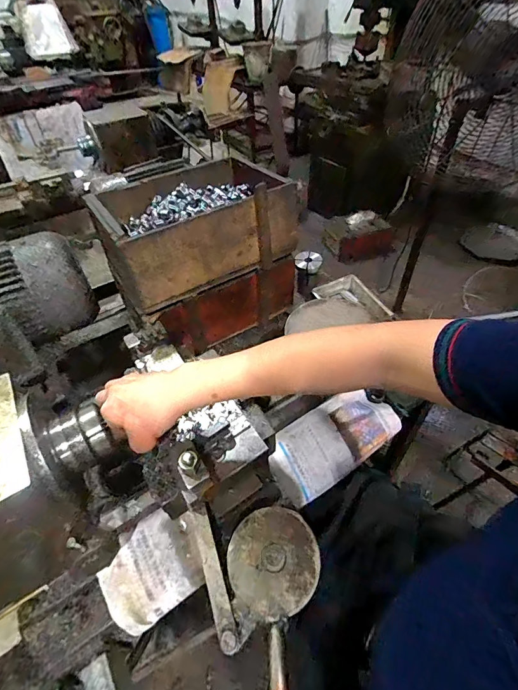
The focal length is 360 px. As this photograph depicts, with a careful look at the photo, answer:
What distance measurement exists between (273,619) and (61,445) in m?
0.292

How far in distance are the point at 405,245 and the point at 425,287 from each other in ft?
0.967

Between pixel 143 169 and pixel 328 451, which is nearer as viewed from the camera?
pixel 328 451

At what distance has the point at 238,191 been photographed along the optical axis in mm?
756

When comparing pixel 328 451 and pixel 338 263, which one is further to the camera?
pixel 338 263

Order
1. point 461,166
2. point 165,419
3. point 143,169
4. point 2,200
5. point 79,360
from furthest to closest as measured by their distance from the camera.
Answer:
point 461,166 → point 79,360 → point 2,200 → point 143,169 → point 165,419

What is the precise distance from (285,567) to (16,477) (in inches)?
11.28

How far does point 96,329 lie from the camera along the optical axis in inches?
34.59

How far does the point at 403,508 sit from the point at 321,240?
2.020m

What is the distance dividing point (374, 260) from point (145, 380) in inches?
85.69

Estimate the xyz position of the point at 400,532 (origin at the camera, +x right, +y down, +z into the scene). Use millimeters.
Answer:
(219, 286, 578)

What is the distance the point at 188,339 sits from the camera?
2.579 ft

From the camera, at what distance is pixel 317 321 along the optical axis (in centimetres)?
68.7

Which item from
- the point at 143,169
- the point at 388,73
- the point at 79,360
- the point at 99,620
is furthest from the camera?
the point at 388,73

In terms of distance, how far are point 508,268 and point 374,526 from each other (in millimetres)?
2087

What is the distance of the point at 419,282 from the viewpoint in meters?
2.136

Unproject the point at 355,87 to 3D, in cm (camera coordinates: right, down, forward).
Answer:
(56.0, -150.2, 196.7)

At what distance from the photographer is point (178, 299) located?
68.0 cm

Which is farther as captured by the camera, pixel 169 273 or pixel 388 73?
pixel 388 73

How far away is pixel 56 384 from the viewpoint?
691 mm

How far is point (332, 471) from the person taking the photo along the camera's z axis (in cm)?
64.3

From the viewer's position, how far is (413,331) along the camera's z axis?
0.327 m

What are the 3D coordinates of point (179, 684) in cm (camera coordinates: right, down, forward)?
(-20.8, 88.6, 102.5)
